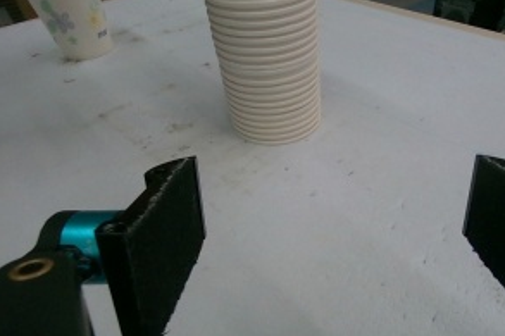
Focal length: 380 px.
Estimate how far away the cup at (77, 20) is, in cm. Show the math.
Actual span ~ 5.9 cm
Edge pixels: (47, 29), (103, 13)
Span in the image = sqrt((103 - 47)**2 + (29 - 13)**2) = 58 px
Depth = focal length * actual span / span in the image = 380 * 5.9 / 58 = 38.7 cm
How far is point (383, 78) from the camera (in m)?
0.349
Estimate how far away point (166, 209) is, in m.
0.088
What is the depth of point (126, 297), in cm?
7.4
